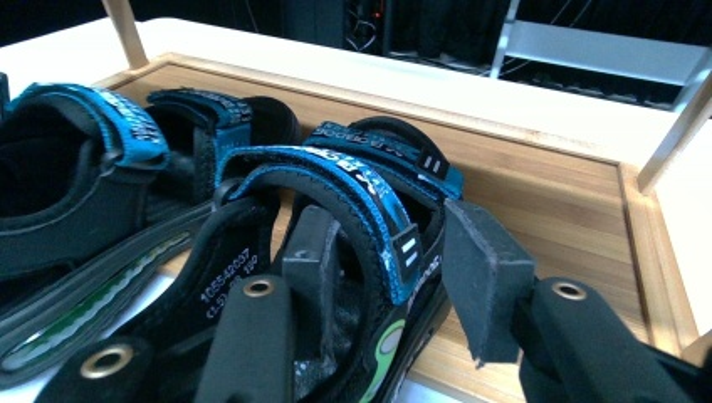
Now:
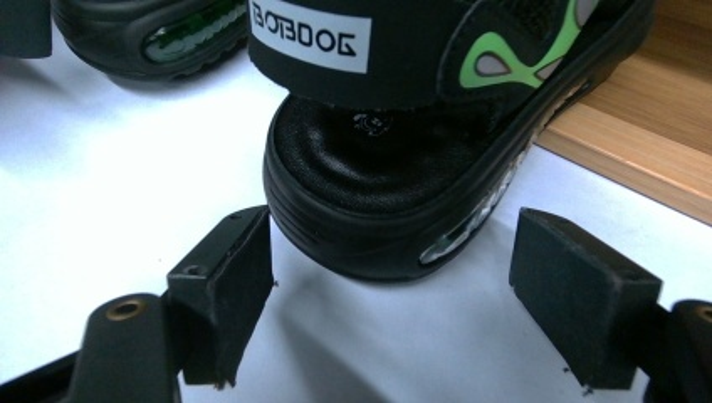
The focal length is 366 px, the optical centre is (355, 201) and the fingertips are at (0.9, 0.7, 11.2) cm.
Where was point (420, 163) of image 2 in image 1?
out of view
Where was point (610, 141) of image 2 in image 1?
[448, 370]
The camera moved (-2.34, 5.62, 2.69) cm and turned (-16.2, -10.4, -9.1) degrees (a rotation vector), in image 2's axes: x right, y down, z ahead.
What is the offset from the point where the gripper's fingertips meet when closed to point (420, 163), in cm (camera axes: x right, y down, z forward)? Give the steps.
In image 1: out of view, so can't triangulate
Depth by eye ≈ 8.2 cm
Right of the camera = (x - centre x) · depth / focal length = (420 - 355) · 8.2 / 366 = 1.5 cm
Down from the camera = (y - centre y) · depth / focal length = (163 - 201) · 8.2 / 366 = -0.9 cm
Offset = (right, down, depth) - fingertips = (1.5, -0.9, 8.2) - (0.9, 0.7, 11.2) = (0.6, -1.6, -3.0) cm
If I closed now, would that point be between the fingertips? no
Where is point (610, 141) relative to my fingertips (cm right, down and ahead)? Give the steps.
In image 1: (448, 370)
Lens distortion: small
Corrected for the turn = (448, 370) rotated by (16.2, 10.4, 9.1) degrees = (491, 279)
Disparity in y = 279 - 141 = 138 px
Pixels from centre = 279 - 201 = 78 px
Depth = (focal length · move down - pixels from centre · move ahead) / disparity = (366 · 5.62 - 78 · 2.69) / 138 = (2056.92 - 209.82) / 138 = 1847.1 / 138 = 13.4 cm
Right of the camera = (x - centre x) · depth / focal length = (610 - 355) · 13.4 / 366 = 9.3 cm
Down from the camera = (y - centre y) · depth / focal length = (141 - 201) · 13.4 / 366 = -2.2 cm
Offset = (right, down, depth) - fingertips = (9.3, -2.2, 13.4) - (0.9, 0.7, 11.2) = (8.4, -2.9, 2.2) cm
If I closed now, would that point be between the fingertips? no
